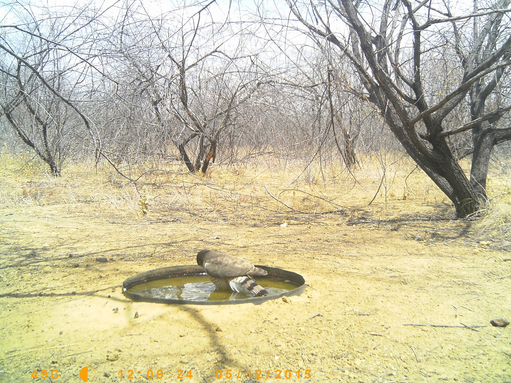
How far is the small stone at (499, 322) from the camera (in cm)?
257.4
